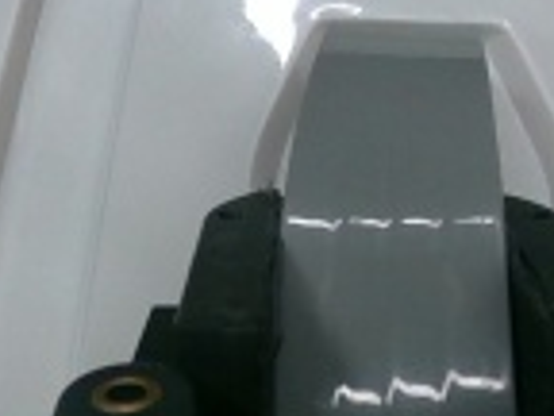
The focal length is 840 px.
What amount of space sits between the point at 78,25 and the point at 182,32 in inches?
0.75

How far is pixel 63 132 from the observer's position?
0.137 m

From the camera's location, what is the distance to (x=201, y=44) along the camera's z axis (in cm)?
14.7

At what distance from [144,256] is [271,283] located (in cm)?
4.0

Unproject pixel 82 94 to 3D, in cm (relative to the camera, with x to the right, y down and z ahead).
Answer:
(-3.3, -1.9, 14.2)

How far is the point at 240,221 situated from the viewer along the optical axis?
0.094m

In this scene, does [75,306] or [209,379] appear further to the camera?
[75,306]

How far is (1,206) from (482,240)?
0.074 meters

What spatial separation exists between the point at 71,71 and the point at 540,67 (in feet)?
0.266

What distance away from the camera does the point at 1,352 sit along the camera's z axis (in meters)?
0.109

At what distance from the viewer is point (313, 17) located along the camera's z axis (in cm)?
15.0

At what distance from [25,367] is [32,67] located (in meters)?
0.060

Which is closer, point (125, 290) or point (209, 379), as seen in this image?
point (209, 379)

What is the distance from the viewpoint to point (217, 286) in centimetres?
8.0

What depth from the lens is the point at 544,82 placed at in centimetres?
14.1

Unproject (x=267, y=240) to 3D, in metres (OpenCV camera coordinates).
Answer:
(-0.001, 0.003, 0.090)

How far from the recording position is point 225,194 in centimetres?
12.7

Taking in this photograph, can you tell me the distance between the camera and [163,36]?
14.9 centimetres

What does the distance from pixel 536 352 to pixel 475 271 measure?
13 millimetres

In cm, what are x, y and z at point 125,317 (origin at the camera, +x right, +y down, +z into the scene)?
(-2.0, 1.5, 11.2)
